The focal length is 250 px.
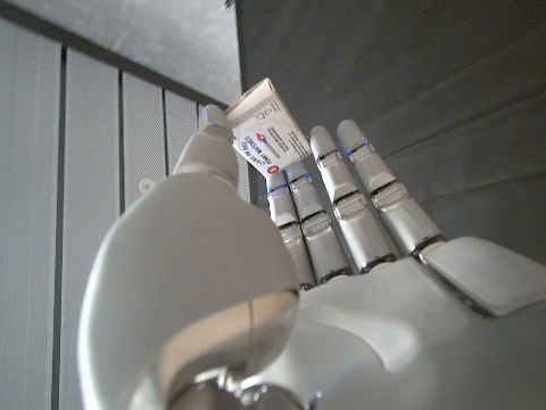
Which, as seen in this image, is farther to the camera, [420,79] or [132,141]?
[132,141]

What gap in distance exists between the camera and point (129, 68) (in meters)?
1.192

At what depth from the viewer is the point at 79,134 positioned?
1006 mm

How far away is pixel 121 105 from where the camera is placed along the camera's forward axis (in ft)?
3.734

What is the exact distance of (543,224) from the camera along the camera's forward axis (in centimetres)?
32.2

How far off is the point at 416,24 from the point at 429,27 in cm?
3.0

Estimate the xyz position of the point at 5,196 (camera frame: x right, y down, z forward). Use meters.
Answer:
(-0.775, -0.021, 0.845)

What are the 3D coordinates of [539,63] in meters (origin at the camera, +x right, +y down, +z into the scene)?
(0.408, -0.199, 0.345)

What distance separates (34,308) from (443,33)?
1.207m

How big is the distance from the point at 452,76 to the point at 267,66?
0.574 metres

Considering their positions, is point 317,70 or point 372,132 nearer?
point 372,132

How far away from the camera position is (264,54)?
0.872 m

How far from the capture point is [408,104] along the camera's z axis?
48.6cm

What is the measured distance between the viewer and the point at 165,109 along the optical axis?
4.073ft

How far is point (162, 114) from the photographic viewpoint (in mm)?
1226

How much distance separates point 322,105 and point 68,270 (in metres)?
0.906

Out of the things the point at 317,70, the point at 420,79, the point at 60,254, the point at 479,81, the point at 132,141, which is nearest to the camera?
the point at 479,81

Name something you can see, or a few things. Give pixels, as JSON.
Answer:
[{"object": "matchbox", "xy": [265, 134]}]
